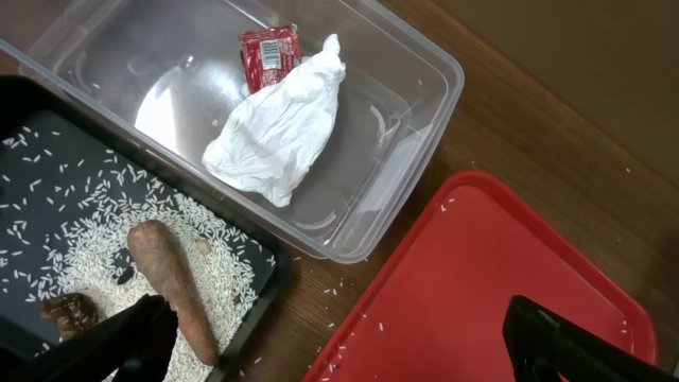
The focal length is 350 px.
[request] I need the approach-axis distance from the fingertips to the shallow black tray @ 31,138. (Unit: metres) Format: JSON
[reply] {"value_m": 0.207}
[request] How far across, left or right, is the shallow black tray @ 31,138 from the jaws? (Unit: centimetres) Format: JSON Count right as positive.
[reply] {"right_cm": -26.0}
